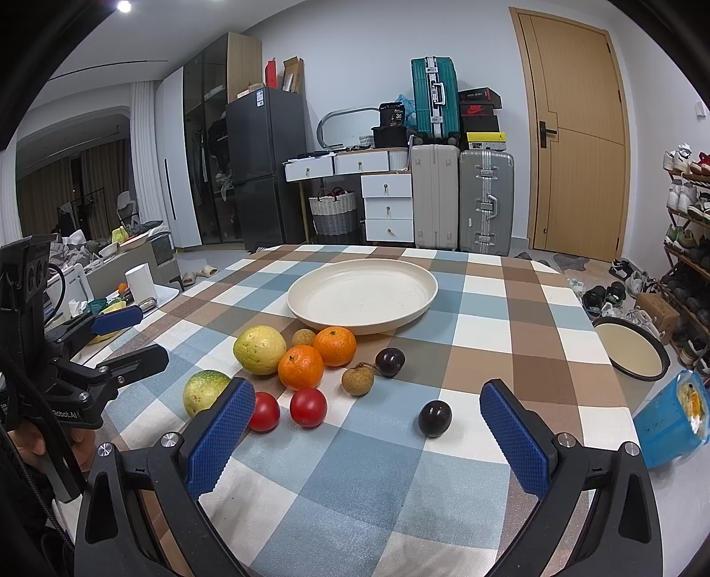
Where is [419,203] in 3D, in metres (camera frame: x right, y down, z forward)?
(0.351, -0.719, 1.768)

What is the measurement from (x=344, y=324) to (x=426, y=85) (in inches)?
76.35

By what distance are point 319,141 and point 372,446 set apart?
250.8cm

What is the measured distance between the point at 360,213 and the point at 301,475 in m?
2.160

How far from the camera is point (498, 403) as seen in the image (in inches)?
3.54

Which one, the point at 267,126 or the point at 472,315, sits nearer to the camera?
the point at 472,315

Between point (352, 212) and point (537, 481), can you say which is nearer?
point (537, 481)

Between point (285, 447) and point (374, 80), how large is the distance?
247.6cm

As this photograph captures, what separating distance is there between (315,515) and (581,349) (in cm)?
32.3

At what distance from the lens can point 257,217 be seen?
218.0 cm

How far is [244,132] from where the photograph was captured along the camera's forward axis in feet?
5.905

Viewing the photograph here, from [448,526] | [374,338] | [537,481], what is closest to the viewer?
[537,481]

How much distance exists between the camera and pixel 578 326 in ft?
0.950

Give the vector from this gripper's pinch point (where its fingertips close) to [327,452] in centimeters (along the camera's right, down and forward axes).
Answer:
(-3.2, 7.5, 5.8)

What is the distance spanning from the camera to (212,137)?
81.19 inches

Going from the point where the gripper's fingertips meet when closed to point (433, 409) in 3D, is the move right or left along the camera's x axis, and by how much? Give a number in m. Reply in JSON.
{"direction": "right", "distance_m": 0.047}

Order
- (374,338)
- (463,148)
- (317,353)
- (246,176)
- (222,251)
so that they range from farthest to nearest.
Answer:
(222,251) → (246,176) → (463,148) → (374,338) → (317,353)

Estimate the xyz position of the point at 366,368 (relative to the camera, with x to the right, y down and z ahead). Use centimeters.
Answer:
(-0.2, 5.4, 23.7)

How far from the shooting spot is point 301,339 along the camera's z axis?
0.919 ft

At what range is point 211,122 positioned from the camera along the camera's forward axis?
197.7cm

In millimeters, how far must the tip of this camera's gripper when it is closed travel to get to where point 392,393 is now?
119

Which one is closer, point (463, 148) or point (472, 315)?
point (472, 315)

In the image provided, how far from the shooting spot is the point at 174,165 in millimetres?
2366

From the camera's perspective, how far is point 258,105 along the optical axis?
163.6 centimetres

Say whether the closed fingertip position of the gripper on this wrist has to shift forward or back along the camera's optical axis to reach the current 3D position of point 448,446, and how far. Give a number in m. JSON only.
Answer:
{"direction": "forward", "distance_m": 0.053}

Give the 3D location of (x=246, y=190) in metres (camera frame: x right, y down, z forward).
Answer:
(-1.078, -1.035, 2.081)

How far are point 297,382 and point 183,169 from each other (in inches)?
135.69
